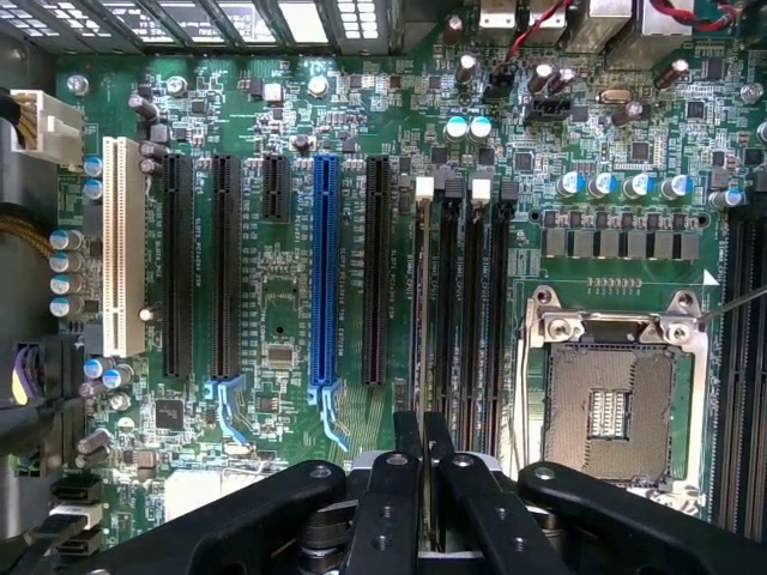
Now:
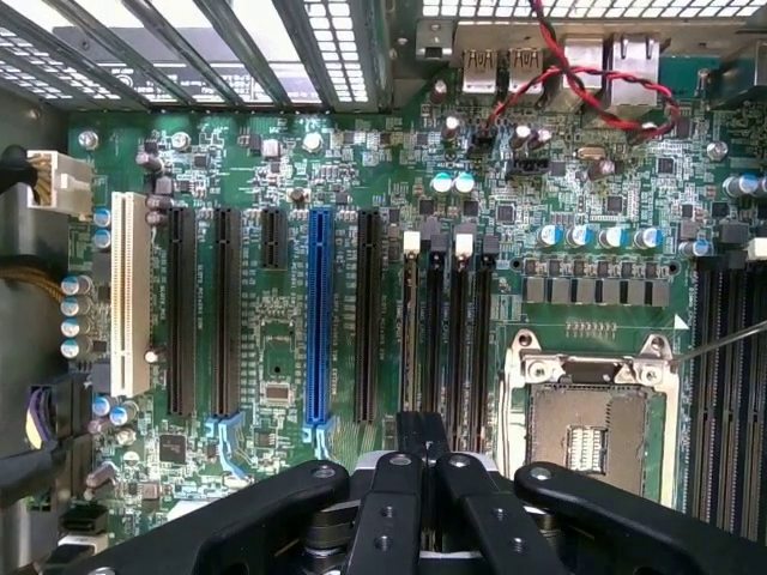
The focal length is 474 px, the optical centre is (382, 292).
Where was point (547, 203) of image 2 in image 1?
[568, 150]
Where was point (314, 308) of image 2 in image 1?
[320, 263]
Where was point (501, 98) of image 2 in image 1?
[520, 35]
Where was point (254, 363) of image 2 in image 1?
[256, 323]
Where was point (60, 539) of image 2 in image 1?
[51, 509]
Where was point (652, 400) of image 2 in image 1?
[679, 361]
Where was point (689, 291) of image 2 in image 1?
[719, 245]
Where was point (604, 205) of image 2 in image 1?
[629, 152]
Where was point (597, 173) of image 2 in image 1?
[622, 116]
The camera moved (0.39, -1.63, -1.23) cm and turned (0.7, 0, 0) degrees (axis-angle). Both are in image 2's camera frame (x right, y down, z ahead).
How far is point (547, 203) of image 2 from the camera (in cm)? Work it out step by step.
Match in image 1: (568, 150)
Lens distortion: small
Without the rotation = (568, 150) rotated by (-0.7, 0, 0) degrees = (567, 156)
Disparity in y = 156 - 203 = -47 px
Pixels from centre = 156 - 292 = -136 px
Depth = (focal length × move down - pixels from centre × move ahead) / disparity = (474 × (-1.63) - (-136) × (-1.23)) / (-47) = (-772.62 - 167.28) / (-47) = -939.9 / (-47) = 20.0 cm
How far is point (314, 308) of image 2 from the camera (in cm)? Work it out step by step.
Match in image 1: (320, 263)
Lens distortion: small
Without the rotation = (320, 263) rotated by (-0.7, 0, 0) degrees = (320, 269)
Disparity in y = 269 - 308 = -39 px
Pixels from centre = 269 - 292 = -23 px
Depth = (focal length × move down - pixels from centre × move ahead) / disparity = (474 × (-1.63) - (-23) × (-1.23)) / (-39) = (-772.62 - 28.29) / (-39) = -800.91 / (-39) = 20.5 cm
